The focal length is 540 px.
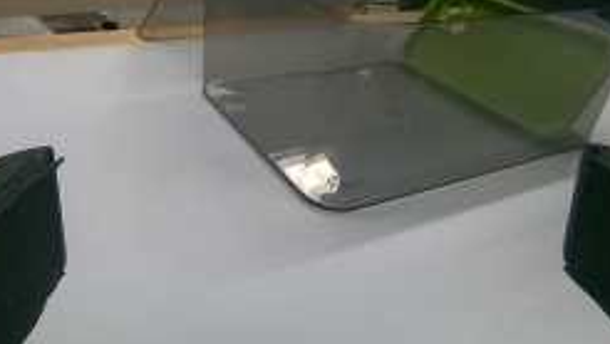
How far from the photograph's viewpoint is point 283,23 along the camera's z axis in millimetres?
253

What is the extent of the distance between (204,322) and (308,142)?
0.099 metres

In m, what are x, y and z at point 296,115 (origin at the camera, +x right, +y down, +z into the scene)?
(-0.005, -0.028, 0.262)

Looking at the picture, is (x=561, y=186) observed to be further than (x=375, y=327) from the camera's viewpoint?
Yes

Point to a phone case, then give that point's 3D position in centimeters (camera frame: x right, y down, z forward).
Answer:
(512, 55), at (10.3, -5.9, 27.7)

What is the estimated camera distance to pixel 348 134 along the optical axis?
0.247m

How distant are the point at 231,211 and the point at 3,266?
190 millimetres

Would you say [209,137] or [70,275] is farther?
[209,137]

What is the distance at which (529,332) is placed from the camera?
224mm

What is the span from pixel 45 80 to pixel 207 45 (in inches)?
4.64

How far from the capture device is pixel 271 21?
26.2cm

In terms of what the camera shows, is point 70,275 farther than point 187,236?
No

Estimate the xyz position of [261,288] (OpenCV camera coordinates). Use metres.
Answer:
(-0.018, 0.047, 0.221)

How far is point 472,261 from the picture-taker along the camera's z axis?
256 mm

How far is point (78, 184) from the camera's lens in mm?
260

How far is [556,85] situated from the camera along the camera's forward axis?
0.314 m

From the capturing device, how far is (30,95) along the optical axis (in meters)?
0.331
